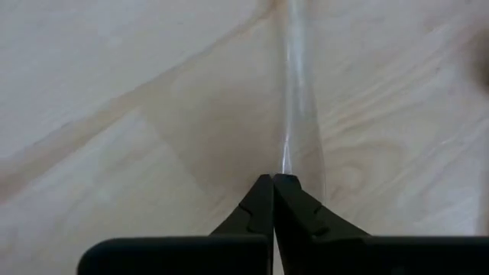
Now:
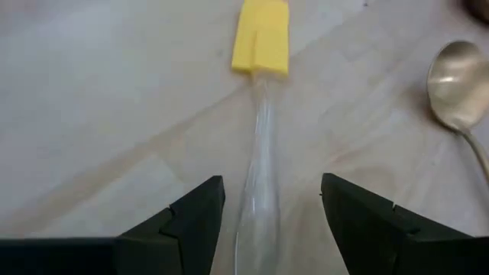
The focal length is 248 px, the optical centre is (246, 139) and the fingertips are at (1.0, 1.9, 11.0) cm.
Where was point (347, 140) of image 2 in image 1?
[366, 105]
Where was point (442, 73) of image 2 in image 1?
out of view
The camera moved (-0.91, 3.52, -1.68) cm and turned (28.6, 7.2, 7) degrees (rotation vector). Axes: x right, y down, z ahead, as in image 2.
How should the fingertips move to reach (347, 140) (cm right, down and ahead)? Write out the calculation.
Same point in image 1: (366, 105)
Lens distortion: small
Corrected for the turn = (366, 105) rotated by (-28.6, -7.2, -7) degrees = (336, 218)
Disparity in y = 218 - 140 = 78 px
Pixels from centre = 218 - 139 = 79 px
Depth = (focal length * move down - pixels from centre * move ahead) / disparity = (248 * 3.52 - 79 * (-1.68)) / 78 = (872.96 - (-132.72)) / 78 = 1005.68 / 78 = 12.9 cm
Right of the camera = (x - centre x) * depth / focal length = (347 - 246) * 12.9 / 248 = 5.3 cm
Down from the camera = (y - centre y) * depth / focal length = (140 - 139) * 12.9 / 248 = 0.1 cm
From the fingertips = (right, down, depth) - fingertips = (5.3, 0.1, 12.9) - (1.0, 1.9, 11.0) = (4.3, -1.8, 1.9) cm
Between the fingers? no
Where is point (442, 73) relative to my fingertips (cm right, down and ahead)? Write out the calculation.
Same point in image 1: out of view, so can't triangulate
Estimated depth ≈ 14.2 cm
Right of the camera ≈ 11.4 cm
Down from the camera ≈ -3.8 cm
From the fingertips = (right, down, depth) - fingertips = (11.4, -3.8, 14.2) - (1.0, 1.9, 11.0) = (10.4, -5.7, 3.2) cm
Between the fingers? no
